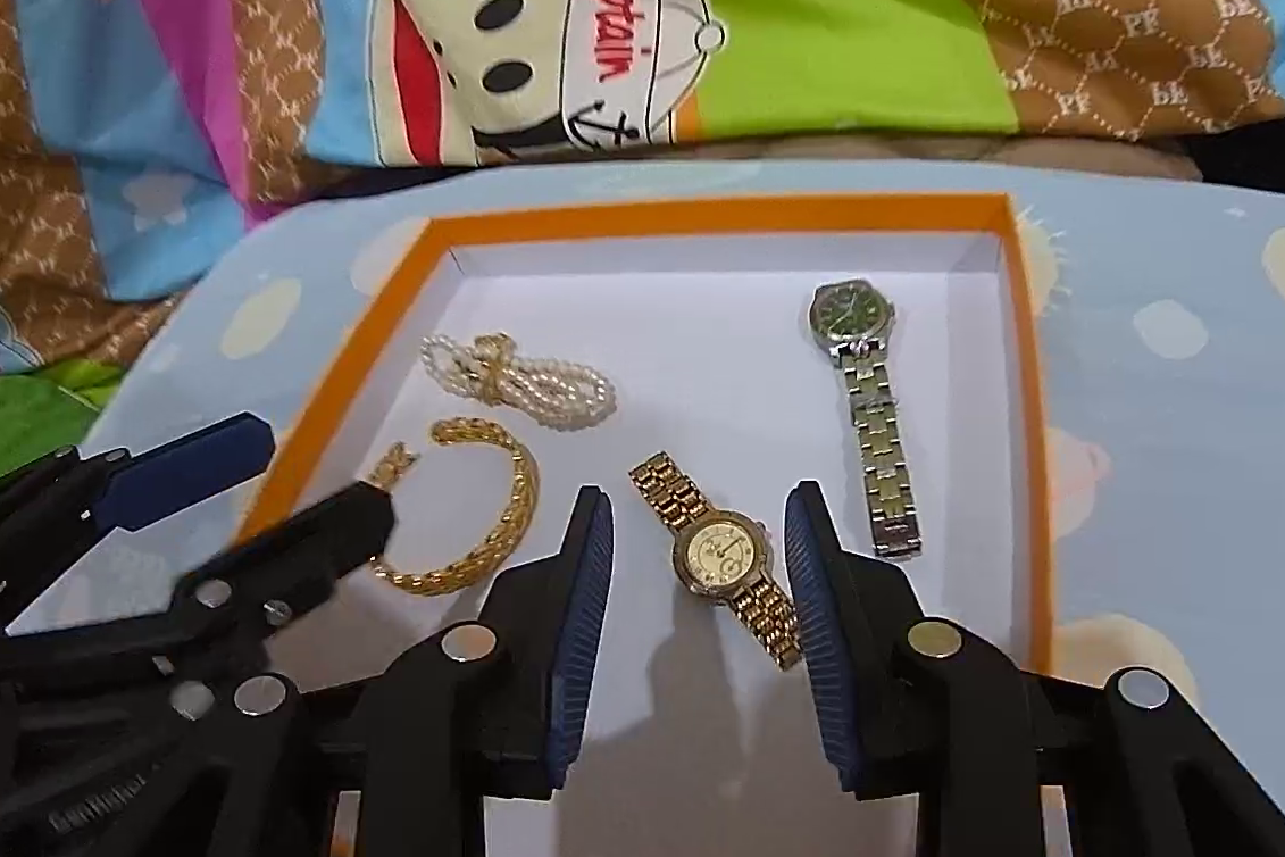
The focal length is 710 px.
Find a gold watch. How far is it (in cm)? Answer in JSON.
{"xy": [722, 548], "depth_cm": 16.6}
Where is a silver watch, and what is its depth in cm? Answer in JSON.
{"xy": [853, 317], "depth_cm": 20.5}
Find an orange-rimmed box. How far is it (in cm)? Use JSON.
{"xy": [702, 851], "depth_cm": 12.1}
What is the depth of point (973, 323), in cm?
20.0
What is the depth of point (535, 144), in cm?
35.4
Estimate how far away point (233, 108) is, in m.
0.44
